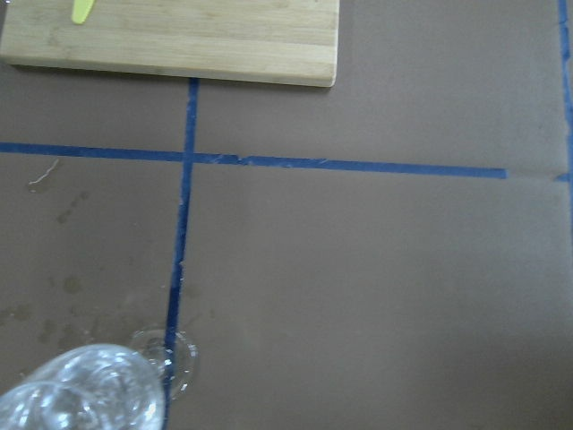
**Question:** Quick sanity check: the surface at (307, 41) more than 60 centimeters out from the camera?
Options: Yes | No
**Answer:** No

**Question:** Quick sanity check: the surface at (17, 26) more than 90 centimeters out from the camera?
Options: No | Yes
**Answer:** No

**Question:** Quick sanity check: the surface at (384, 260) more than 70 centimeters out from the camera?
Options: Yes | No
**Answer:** No

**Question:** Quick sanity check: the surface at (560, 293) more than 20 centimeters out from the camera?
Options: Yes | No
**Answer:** Yes

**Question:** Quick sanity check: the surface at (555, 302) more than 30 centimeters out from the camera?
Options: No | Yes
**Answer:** Yes

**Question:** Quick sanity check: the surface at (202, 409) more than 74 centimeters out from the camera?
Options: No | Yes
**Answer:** No

